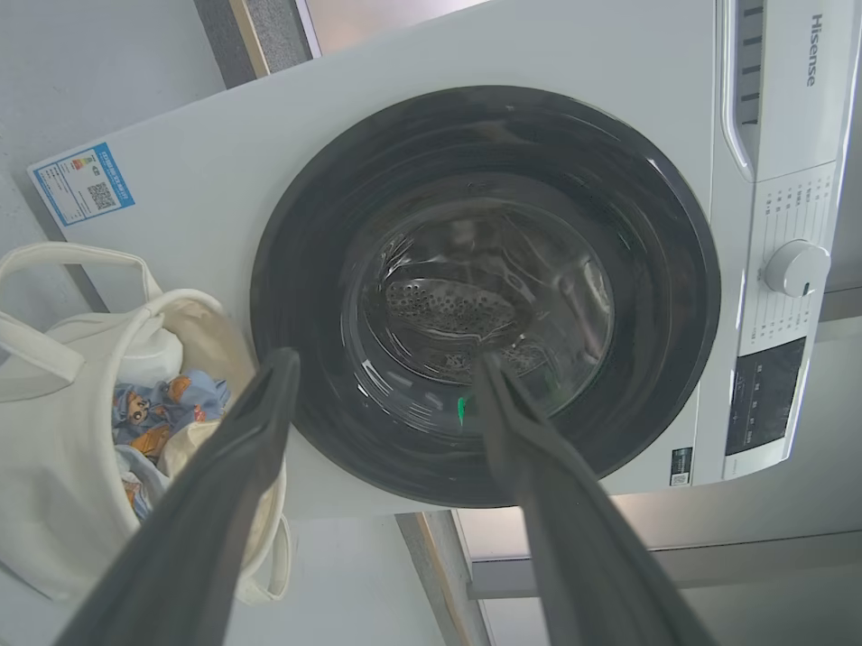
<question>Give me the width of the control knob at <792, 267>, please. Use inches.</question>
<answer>2.4 inches</answer>
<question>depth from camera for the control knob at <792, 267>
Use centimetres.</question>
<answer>44.1 centimetres</answer>
